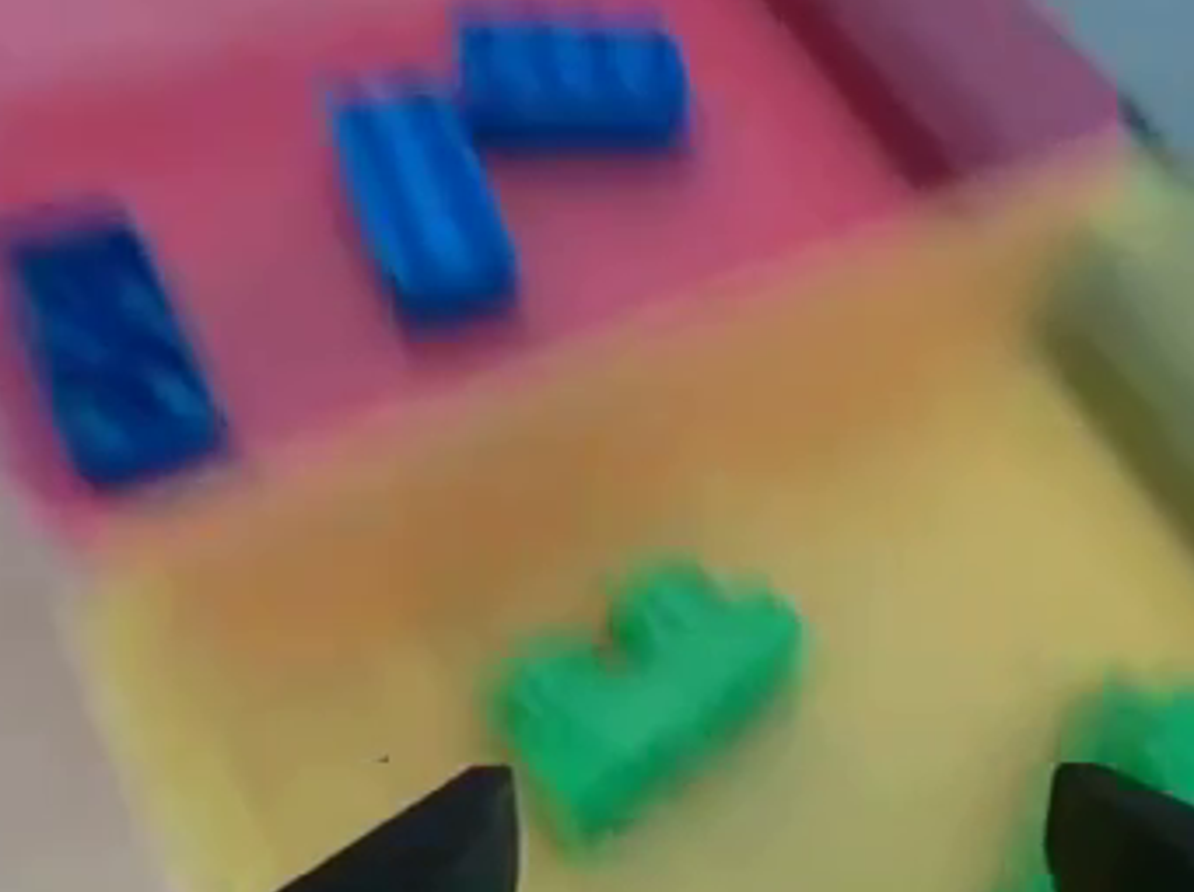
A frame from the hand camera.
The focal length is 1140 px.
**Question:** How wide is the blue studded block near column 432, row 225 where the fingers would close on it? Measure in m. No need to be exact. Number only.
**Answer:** 0.03

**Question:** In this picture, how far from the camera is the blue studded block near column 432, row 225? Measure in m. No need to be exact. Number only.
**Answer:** 0.27

